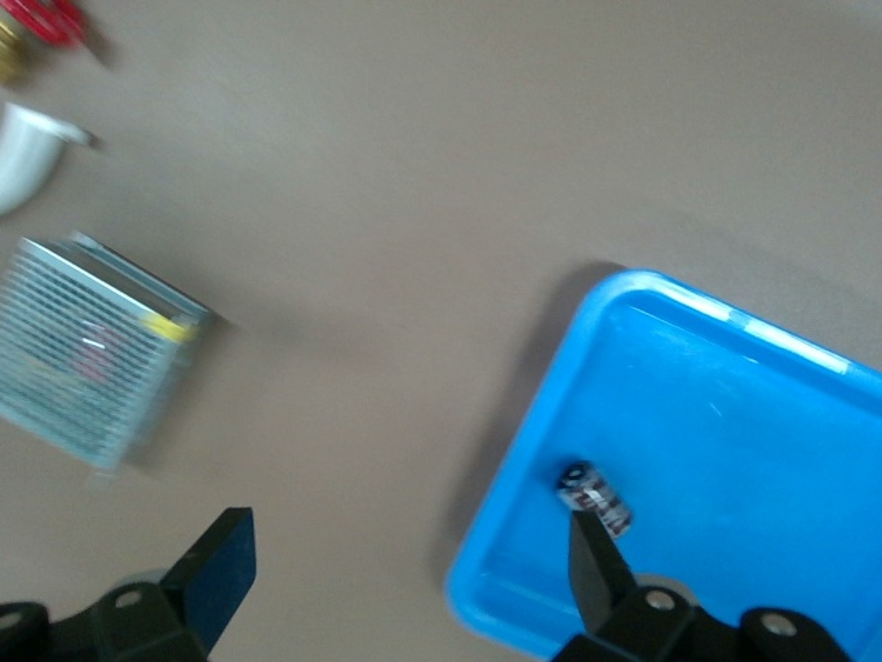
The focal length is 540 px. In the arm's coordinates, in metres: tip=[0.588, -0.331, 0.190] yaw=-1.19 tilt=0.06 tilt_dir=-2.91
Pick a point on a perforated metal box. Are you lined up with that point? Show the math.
Perforated metal box: pixel (99, 337)
Where the gripper would land: (432, 385)
Gap right in the picture ≈ -0.200 m
Gap up in the picture ≈ 0.041 m
Picture right, in the arm's axes = (cos(yaw), sin(yaw)) = (cos(-1.19), sin(-1.19)) = (0.372, -0.928)
Picture up, in the arm's axes = (-sin(yaw), cos(yaw)) = (0.928, 0.372)
Move = gap right * picture right + gap up * picture up = -0.200 * (0.372, -0.928) + 0.041 * (0.928, 0.372) = (-0.036, 0.201) m
New position = tip + move = (0.588, -0.331) + (-0.036, 0.201) = (0.552, -0.130) m
Distance to move = sqrt((-0.036)^2 + 0.201^2) = 0.204 m
Lined up (within 0.02 m)? 0.204 >= 0.02, so no
